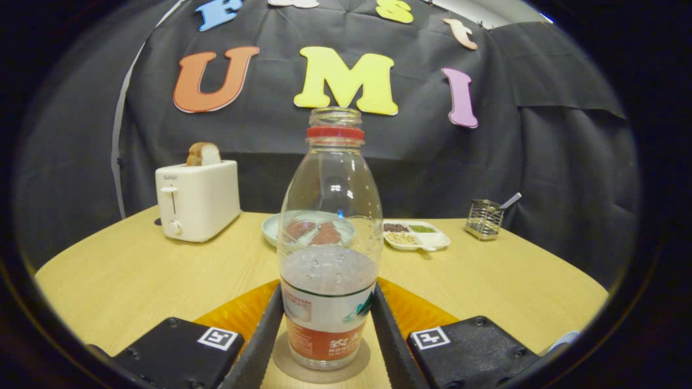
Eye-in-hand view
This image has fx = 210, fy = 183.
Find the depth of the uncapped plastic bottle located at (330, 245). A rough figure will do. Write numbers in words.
ten centimetres
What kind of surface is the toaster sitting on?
A light wood-look tabletop
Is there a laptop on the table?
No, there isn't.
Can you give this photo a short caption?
Robot gripper at a clear plastic bottle
